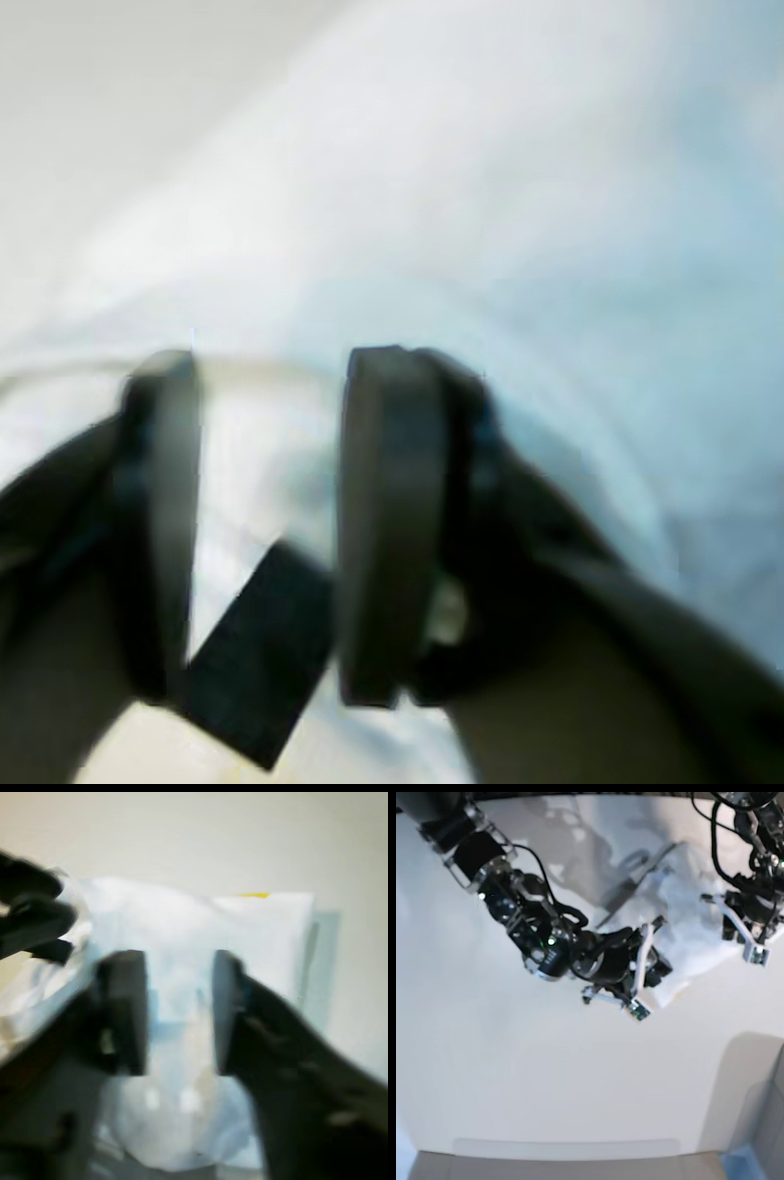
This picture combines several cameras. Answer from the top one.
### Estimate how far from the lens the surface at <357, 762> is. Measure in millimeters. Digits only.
196

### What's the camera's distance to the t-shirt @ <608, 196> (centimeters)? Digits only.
19.7

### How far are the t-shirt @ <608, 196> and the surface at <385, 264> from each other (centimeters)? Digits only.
5.3

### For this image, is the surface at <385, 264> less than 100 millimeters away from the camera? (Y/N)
N

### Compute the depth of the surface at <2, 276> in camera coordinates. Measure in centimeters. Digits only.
20.2

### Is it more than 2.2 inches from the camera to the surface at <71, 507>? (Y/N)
Y

